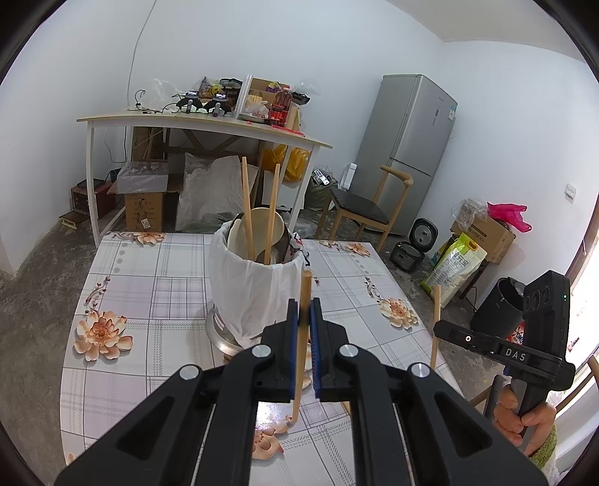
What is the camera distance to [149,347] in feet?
0.841

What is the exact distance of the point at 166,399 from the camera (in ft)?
0.170

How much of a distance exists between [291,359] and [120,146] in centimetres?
231.2

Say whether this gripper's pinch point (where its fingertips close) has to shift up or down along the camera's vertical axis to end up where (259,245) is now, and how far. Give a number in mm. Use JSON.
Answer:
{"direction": "up", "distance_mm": 43}

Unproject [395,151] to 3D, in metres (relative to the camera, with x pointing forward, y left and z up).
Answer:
(1.742, -0.829, 0.868)

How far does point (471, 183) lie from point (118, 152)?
321.7 cm

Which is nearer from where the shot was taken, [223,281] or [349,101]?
[223,281]

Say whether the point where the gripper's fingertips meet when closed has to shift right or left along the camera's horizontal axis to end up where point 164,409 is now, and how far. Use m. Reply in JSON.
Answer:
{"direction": "left", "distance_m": 0.042}

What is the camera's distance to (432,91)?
1.415 meters

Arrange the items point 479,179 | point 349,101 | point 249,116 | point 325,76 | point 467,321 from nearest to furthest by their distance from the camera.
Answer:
1. point 249,116
2. point 467,321
3. point 479,179
4. point 325,76
5. point 349,101

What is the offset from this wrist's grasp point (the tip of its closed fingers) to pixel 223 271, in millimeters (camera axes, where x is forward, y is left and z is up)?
(102, 80, 15)

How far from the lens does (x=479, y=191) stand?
5.004ft

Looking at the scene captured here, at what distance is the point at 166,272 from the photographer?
0.383m

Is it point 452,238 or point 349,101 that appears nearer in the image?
point 452,238

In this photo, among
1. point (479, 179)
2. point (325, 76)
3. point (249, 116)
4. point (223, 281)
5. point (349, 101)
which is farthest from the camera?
point (349, 101)

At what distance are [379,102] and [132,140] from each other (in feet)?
7.329

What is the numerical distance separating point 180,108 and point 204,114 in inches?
8.78

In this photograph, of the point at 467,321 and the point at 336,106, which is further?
the point at 336,106

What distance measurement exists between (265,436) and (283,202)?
70.52 inches

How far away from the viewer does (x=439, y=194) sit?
1964 mm

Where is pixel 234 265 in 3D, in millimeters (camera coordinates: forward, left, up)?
(226, 66, -14)

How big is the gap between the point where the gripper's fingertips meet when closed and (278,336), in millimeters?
41

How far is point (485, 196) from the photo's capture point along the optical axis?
4.835ft

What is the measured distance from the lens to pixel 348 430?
9.34 inches

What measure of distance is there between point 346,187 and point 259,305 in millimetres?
2163

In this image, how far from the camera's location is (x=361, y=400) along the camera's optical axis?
0.056 m

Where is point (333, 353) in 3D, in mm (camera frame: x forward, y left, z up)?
(80, -13, -38)
